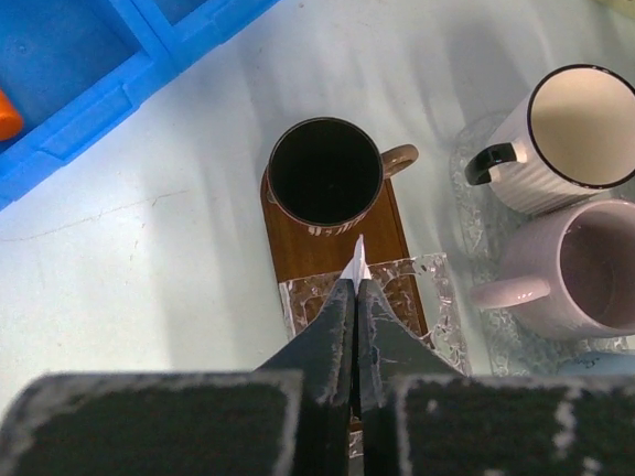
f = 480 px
Question: Along the viewing direction, how far away is the surface at (x=234, y=284) (centimeters)?
Answer: 37.8 centimeters

Question: Find how much deeper the surface at (x=135, y=179) is than the surface at (x=516, y=184) in this image. Report lengths in centimeters.
Answer: 5.3 centimeters

Question: Find out if the surface at (x=180, y=334) is farther than 18 centimeters from the camera
Answer: yes

Question: Relative to the camera, is the surface at (x=598, y=311) nearer than the surface at (x=409, y=45)?
Answer: yes

Question: Please report the distance between the lens and the surface at (x=369, y=350). Report lengths in centimeters.
Answer: 8.9 centimeters

Question: How far is it from the surface at (x=369, y=350) over to the surface at (x=598, y=311) (centimeters)?
Answer: 33.6 centimeters

